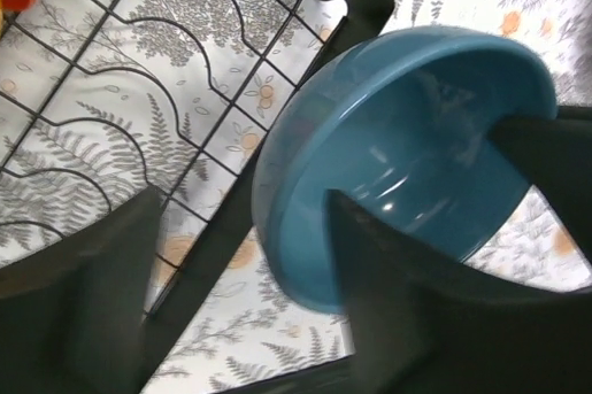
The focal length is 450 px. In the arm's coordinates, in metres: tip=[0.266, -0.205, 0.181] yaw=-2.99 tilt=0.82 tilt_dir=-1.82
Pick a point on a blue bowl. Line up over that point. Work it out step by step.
Blue bowl: at (387, 128)
Going straight down, the gripper lands at: (243, 198)
Error right in the image ≈ 0.073 m
Error up in the image ≈ 0.019 m
Image right, in the arm's axes = (cos(yaw), sin(yaw)) = (cos(-2.99), sin(-2.99)) = (-0.989, -0.151)
Image up, in the arm's axes = (-sin(yaw), cos(yaw)) = (0.151, -0.989)
Move = error right × image right + error up × image up = 0.073 × (-0.989, -0.151) + 0.019 × (0.151, -0.989) = (-0.069, -0.030) m
New position = tip + move = (0.266, -0.205) + (-0.069, -0.030) = (0.197, -0.235) m
Distance to move = √((-0.069)² + (-0.030)²) = 0.075 m
Already lined up (within 0.02 m)? 0.075 ≥ 0.02, so no
